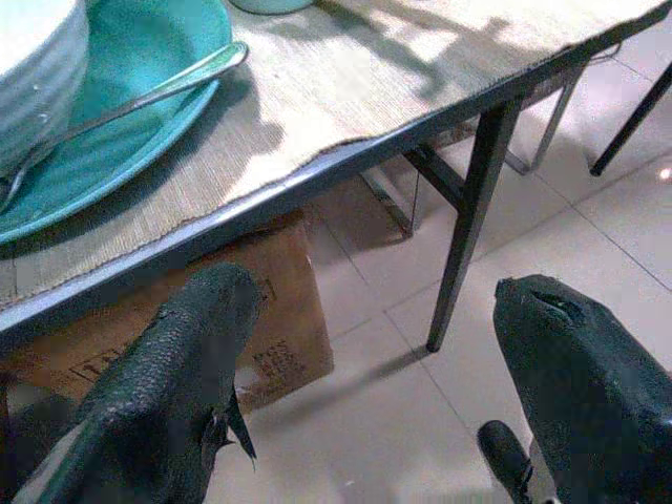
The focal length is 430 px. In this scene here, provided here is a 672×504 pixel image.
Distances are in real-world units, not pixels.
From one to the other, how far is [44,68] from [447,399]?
788 mm

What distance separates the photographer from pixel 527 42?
241 millimetres

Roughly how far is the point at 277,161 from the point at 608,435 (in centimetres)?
17.4

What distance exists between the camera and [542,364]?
0.08 m

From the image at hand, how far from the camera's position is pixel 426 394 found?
0.80 metres

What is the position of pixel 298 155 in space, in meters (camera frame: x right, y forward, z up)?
(-0.020, 0.206, 0.047)

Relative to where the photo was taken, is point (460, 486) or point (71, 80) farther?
point (460, 486)

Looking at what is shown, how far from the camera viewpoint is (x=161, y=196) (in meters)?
0.20

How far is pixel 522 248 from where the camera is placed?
88.5cm

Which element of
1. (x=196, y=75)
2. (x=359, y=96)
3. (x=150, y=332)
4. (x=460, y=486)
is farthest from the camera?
(x=460, y=486)

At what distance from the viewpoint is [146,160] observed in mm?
169

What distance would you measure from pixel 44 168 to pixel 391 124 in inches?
6.63

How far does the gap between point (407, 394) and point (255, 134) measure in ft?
2.27

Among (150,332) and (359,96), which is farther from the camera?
(359,96)

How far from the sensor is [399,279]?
2.881 feet

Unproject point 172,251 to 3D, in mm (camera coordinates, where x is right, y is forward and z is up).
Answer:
(-73, 187, 1)

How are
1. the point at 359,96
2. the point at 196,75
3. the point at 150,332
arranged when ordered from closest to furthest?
the point at 150,332, the point at 196,75, the point at 359,96

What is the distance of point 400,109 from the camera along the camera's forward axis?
0.22m

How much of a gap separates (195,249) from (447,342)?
71.7cm

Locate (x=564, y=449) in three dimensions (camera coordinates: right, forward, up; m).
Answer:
(0.038, 0.072, -0.033)

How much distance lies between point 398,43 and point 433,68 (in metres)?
0.03

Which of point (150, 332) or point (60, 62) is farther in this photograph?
point (60, 62)

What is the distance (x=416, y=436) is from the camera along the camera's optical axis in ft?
2.53
